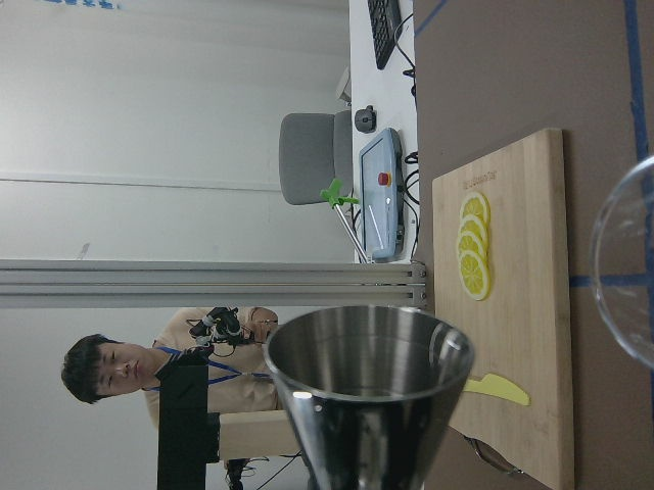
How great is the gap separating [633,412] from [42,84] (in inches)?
112.98

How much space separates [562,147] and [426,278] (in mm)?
306

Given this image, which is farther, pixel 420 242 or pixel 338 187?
pixel 338 187

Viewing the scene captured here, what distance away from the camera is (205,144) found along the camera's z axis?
102.61 inches

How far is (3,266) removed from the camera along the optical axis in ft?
1.912

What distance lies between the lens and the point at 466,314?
57.6cm

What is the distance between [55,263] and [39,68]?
7.807 ft

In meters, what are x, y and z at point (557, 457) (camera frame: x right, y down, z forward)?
(0.205, 0.188, 0.422)

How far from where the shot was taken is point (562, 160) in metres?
0.439

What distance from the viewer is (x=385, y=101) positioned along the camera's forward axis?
3.910 feet

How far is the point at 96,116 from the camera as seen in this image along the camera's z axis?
2491mm

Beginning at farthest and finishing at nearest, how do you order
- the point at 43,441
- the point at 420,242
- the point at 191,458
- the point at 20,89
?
1. the point at 20,89
2. the point at 43,441
3. the point at 191,458
4. the point at 420,242

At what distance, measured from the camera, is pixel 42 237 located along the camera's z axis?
236.3cm

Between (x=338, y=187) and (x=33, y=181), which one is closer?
(x=338, y=187)

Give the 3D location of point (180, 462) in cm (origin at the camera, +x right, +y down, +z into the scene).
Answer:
(-37.0, 54.2, 119.3)

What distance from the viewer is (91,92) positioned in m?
2.501

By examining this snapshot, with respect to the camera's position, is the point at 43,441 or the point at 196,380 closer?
the point at 196,380

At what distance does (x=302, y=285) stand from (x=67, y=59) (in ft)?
8.172

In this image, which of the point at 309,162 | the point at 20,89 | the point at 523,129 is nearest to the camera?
the point at 523,129

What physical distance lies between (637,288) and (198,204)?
2.549m

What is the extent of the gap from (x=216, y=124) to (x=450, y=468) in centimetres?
235.7

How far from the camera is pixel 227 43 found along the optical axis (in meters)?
2.713

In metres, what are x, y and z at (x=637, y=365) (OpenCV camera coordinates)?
(0.238, 0.091, 0.363)
